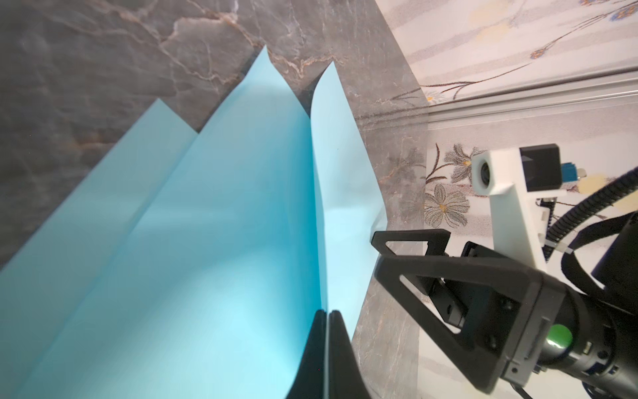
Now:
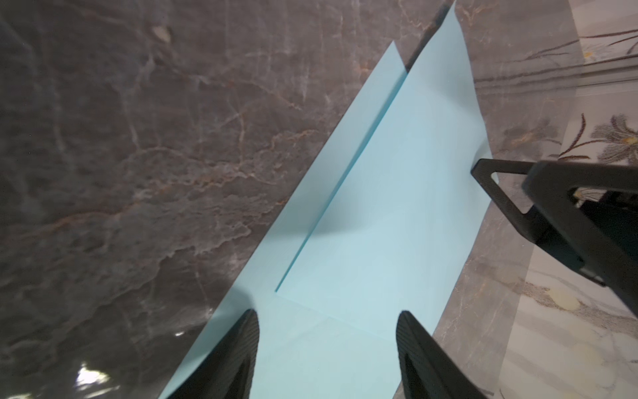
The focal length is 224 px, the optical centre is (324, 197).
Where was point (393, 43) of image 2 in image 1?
[159, 101]
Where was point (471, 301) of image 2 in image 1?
[369, 345]
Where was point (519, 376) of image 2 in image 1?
[432, 379]
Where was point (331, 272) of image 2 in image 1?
out of view
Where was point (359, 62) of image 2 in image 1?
[73, 134]
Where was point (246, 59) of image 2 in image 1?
out of view
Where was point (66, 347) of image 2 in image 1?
out of view
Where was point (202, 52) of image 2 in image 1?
out of view
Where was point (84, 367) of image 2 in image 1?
out of view
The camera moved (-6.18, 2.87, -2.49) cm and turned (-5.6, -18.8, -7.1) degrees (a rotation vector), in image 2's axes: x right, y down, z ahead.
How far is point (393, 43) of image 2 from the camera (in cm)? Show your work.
Same point in image 1: (159, 101)
Lens distortion: small, but non-square pixels can throw off triangulation
Depth by eye ≈ 11.6 cm
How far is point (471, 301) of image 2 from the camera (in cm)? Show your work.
Same point in image 1: (369, 345)
Lens distortion: small, but non-square pixels can throw off triangulation
Depth by eye ≈ 27.5 cm
